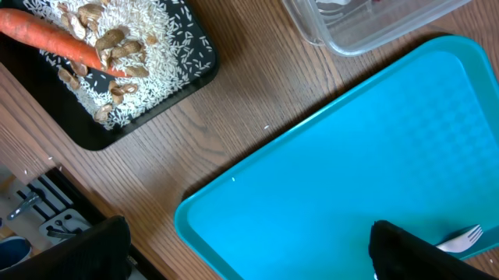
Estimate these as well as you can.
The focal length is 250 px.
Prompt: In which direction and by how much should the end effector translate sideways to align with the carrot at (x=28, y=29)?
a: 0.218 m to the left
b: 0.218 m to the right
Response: a

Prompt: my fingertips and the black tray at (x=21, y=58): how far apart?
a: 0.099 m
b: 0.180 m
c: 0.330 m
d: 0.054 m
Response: c

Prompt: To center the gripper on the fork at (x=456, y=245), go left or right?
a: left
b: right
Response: b

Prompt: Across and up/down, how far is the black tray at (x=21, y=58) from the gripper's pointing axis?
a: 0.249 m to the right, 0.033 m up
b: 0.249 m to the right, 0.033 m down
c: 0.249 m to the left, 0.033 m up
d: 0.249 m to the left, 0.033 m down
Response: c

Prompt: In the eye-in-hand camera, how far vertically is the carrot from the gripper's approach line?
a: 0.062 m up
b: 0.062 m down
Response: a

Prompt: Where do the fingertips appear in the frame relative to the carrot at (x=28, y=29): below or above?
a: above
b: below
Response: b

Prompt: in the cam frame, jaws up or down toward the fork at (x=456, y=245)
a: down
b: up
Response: a

